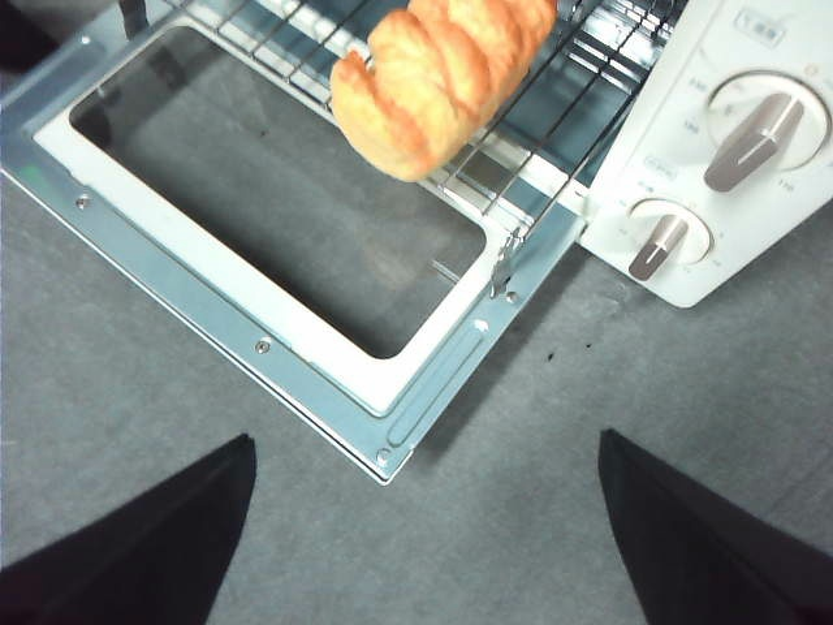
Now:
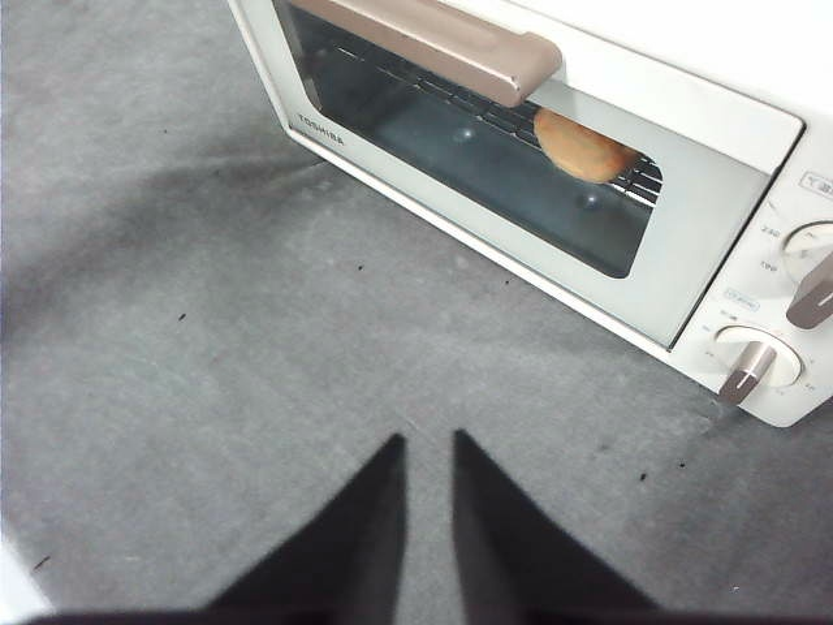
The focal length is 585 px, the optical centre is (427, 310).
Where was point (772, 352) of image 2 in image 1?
[684, 225]
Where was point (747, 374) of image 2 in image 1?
[658, 247]
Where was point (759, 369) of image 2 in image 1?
[669, 242]
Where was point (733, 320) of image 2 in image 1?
[649, 193]
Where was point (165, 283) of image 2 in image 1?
hidden
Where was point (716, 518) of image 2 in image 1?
[616, 395]
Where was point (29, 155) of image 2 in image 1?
out of view
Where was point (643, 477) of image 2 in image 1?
[550, 357]
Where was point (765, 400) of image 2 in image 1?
[672, 278]
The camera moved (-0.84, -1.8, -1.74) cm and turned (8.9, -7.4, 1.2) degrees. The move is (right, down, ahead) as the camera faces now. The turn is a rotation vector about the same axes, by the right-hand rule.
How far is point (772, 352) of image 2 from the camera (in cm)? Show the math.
Same point in image 1: (684, 225)
Lens distortion: small
Without the rotation = (684, 225) rotated by (-8.9, 7.4, -1.2) degrees = (775, 307)
Shift in y = 307 − 352 = -45 px
Pixels from centre = 307 − 310 = -3 px
Depth = (focal length × move down − pixels from centre × move ahead) ÷ shift = (585 × (-1.8) − (-3) × (-1.74)) ÷ (-45) = (-1053 − 5.22) ÷ (-45) = -1058.22 ÷ (-45) = 23.5 cm
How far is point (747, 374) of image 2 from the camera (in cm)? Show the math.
Same point in image 1: (658, 247)
Lens distortion: small
Without the rotation = (658, 247) rotated by (-8.9, 7.4, -1.2) degrees = (749, 331)
Shift in y = 331 − 374 = -43 px
Pixels from centre = 331 − 310 = 21 px
Depth = (focal length × move down − pixels from centre × move ahead) ÷ shift = (585 × (-1.8) − 21 × (-1.74)) ÷ (-43) = (-1053 − (-36.54)) ÷ (-43) = -1016.46 ÷ (-43) = 23.6 cm
